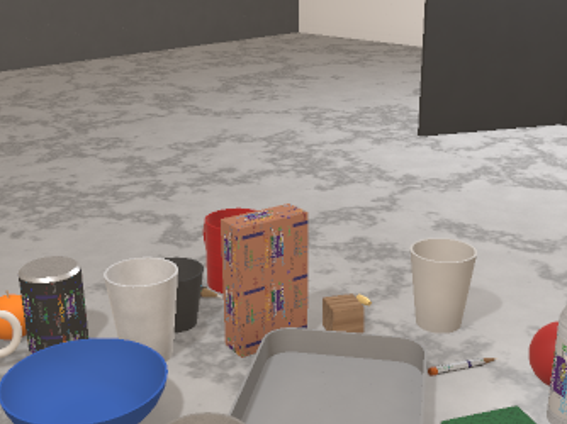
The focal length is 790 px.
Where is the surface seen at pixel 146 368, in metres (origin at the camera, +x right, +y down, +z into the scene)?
(-0.154, 0.177, 0.885)

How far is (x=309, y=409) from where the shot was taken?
2.815 feet

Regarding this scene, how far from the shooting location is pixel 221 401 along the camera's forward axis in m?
0.88

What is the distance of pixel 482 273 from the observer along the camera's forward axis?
1.20 m

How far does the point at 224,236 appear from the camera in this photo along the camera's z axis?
0.94 meters

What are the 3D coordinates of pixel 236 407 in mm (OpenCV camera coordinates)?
(-49, 204, 817)

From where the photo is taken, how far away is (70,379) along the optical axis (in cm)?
89.3

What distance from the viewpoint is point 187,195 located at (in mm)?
1565

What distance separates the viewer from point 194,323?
41.12 inches

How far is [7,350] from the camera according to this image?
0.94 meters

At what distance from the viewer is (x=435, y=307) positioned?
1.01m

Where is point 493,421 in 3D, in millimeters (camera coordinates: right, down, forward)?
(205, 205, 770)
